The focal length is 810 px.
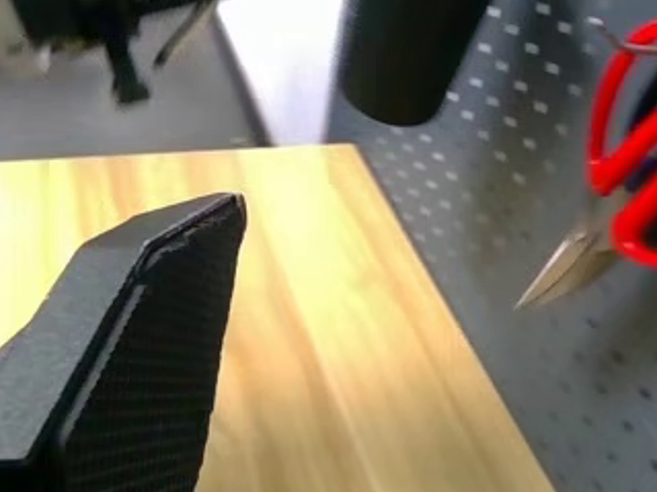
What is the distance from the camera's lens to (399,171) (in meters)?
0.653

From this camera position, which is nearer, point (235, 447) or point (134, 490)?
point (134, 490)

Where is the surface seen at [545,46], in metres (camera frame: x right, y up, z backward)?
(0.118, 0.110, -0.422)

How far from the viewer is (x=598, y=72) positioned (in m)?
0.380

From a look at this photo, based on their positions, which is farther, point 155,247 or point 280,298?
point 280,298

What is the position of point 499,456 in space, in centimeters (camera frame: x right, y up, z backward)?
(9.9, -12.1, -46.9)

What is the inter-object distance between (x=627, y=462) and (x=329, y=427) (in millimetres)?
167

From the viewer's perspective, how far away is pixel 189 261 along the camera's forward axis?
87 mm

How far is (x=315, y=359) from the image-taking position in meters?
0.518

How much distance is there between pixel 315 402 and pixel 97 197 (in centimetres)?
24.6

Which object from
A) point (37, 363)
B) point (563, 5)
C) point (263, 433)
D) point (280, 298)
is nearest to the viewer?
point (37, 363)

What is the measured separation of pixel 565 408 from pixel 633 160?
0.211 m

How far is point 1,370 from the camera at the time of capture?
70mm

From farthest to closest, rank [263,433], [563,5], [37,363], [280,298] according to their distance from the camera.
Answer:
[280,298] → [263,433] → [563,5] → [37,363]

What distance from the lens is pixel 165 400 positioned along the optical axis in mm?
81

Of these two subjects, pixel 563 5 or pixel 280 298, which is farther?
pixel 280 298

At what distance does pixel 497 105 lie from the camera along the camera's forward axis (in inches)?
18.93

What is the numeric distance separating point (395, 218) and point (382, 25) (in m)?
0.261

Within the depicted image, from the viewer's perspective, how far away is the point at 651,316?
0.373 meters

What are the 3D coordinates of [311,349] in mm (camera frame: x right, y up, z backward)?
(-10, -64, -524)

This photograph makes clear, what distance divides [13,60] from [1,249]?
297 millimetres

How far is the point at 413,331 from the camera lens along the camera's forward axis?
543mm

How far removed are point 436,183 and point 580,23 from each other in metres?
0.217
